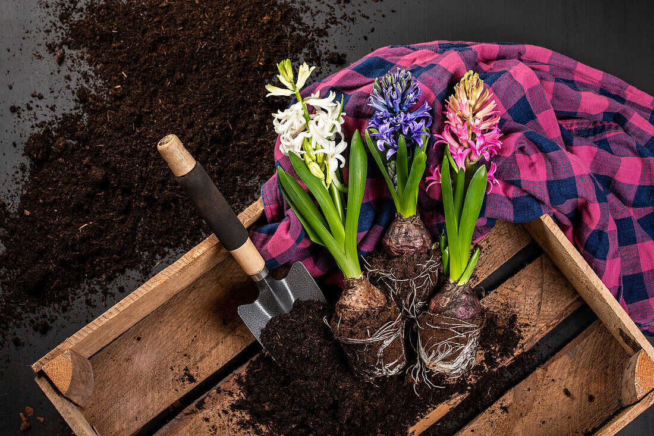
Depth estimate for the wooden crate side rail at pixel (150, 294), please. 588 mm.
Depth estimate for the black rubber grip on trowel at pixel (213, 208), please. 536 mm.
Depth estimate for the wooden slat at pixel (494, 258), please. 655 mm.
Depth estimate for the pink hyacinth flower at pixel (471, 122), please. 508 mm.
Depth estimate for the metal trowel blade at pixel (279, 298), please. 617 mm.
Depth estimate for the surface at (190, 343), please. 641 mm.
